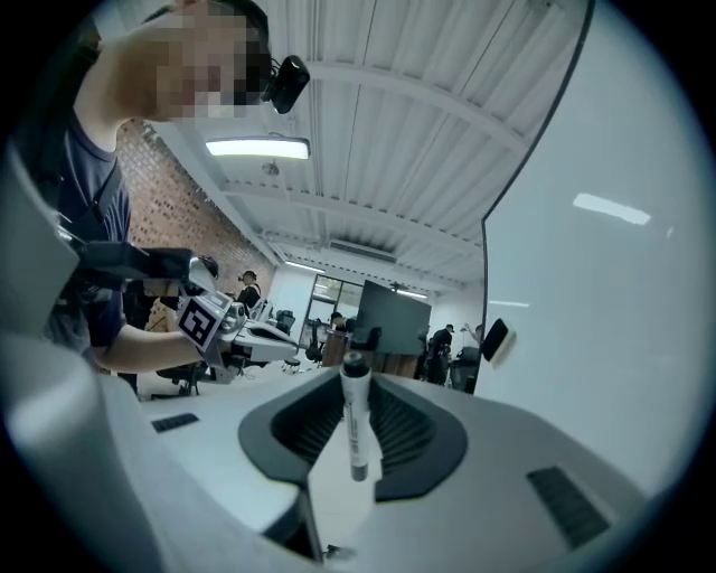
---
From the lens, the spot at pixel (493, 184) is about one hundred forty-four centimetres away.
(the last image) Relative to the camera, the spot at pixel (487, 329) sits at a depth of forty-three centimetres.
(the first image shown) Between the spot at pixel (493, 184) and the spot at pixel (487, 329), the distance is one hundred ninety-eight centimetres.
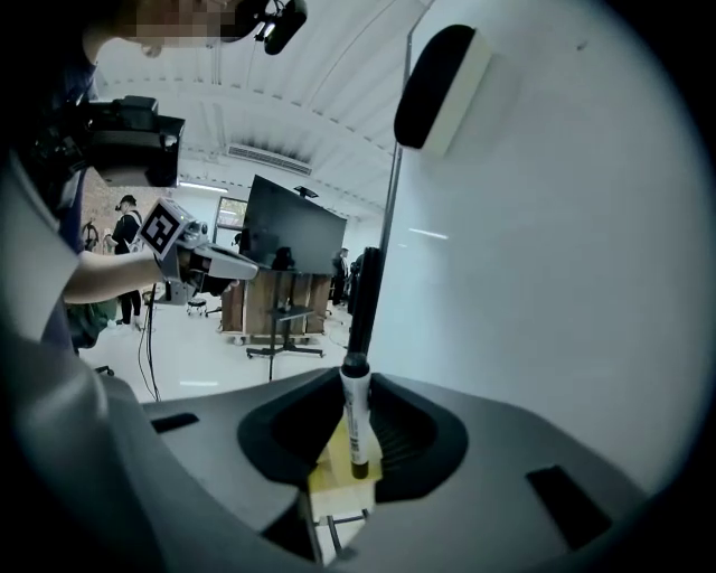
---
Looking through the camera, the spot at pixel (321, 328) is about two hundred twenty-three centimetres away.
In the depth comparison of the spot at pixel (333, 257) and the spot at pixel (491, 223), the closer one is the spot at pixel (491, 223).
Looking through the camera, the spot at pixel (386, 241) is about eighteen centimetres away.
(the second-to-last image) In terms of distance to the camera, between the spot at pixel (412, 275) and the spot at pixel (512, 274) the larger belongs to the spot at pixel (412, 275).
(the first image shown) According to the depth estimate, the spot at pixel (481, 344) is forty-three centimetres from the camera.
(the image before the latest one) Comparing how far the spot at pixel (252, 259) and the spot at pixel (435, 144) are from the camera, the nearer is the spot at pixel (435, 144).
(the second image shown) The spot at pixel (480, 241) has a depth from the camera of seven centimetres.
